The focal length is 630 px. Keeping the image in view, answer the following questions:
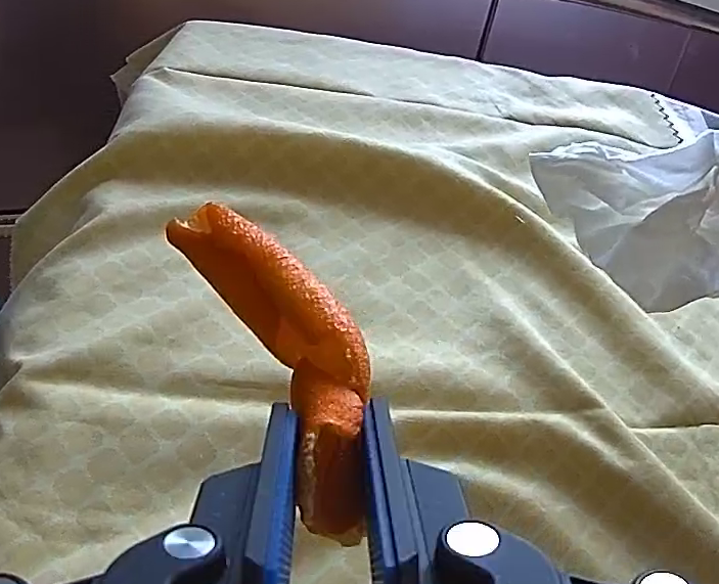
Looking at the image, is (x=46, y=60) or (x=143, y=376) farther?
(x=46, y=60)

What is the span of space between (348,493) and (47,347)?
0.426 feet

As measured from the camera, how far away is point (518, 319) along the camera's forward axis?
0.247 meters

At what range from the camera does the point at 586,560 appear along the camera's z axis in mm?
176

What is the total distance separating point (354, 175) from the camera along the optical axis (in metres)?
0.288

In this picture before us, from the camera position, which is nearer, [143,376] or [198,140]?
[143,376]

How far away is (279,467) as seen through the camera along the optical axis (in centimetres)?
10.1

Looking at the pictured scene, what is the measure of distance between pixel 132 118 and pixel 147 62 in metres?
0.166

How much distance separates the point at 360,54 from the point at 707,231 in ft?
0.933

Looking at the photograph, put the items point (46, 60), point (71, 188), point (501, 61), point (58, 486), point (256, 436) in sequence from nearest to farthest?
1. point (58, 486)
2. point (256, 436)
3. point (71, 188)
4. point (46, 60)
5. point (501, 61)

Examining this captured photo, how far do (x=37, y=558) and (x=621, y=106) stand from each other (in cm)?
46.6

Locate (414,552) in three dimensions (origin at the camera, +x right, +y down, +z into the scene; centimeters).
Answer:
(0.8, 3.6, 8.2)

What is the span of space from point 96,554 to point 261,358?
8.7cm

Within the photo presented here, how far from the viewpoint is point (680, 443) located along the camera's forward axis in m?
0.219

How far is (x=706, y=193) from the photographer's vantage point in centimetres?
19.5

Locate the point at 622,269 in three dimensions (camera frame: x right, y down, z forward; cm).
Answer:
(8.8, -0.7, 19.9)

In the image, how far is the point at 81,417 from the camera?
0.175 metres

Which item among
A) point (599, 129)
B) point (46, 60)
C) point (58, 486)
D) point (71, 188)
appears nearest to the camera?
point (58, 486)

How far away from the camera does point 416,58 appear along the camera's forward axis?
0.427 m

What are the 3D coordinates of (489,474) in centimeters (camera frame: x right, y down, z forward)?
(4.2, 5.8, 19.3)

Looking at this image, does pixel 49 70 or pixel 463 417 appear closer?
pixel 463 417

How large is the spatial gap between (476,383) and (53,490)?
144mm

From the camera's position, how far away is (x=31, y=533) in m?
0.146
